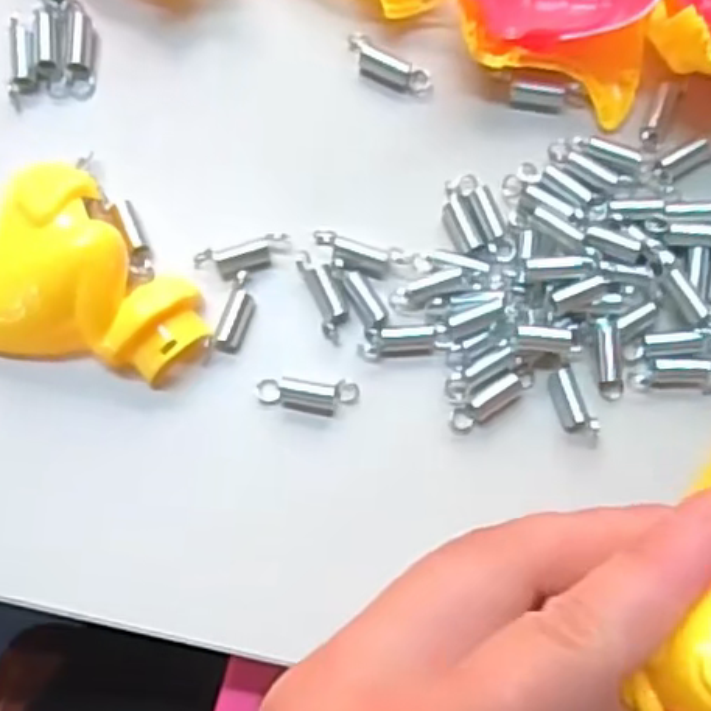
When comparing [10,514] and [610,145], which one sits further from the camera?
[610,145]

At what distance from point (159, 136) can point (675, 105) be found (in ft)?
0.511

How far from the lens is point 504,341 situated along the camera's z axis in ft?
0.848

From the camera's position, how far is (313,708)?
16.3 cm

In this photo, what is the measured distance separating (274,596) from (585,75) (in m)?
0.177

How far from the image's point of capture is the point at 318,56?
282 millimetres

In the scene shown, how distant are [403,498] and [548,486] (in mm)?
41

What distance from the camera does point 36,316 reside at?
0.800 ft

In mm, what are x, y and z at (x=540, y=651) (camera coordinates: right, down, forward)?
(32, 52, 158)

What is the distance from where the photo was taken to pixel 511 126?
0.914 ft

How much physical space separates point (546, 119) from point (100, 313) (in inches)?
5.68

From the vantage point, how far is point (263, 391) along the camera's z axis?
258 millimetres

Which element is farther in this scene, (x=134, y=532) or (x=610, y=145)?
(x=610, y=145)

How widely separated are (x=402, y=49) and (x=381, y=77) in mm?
11

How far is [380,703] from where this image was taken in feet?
0.517

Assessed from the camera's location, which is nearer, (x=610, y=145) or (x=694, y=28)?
(x=694, y=28)

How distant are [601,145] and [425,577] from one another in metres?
0.154

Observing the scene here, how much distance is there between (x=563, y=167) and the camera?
0.273 metres

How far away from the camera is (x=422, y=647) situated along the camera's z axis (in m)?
0.165

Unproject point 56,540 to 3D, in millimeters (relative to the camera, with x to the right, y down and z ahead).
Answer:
(-80, 50, 241)

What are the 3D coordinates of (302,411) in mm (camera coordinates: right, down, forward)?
(-15, 16, 259)
